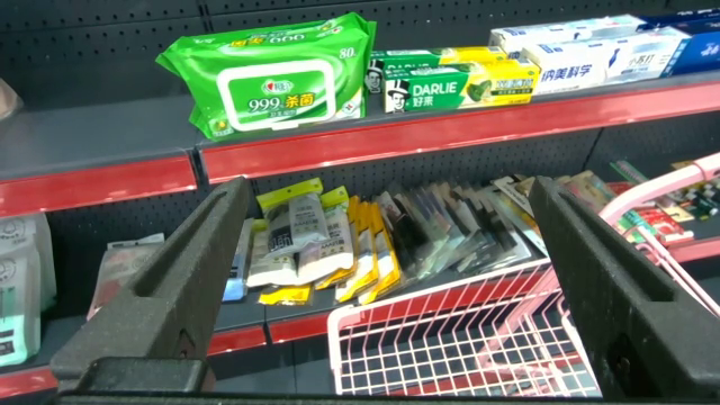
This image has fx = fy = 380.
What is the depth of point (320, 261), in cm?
74.5
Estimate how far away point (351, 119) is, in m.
0.444
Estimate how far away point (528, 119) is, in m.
0.482
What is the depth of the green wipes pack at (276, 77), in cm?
38.6
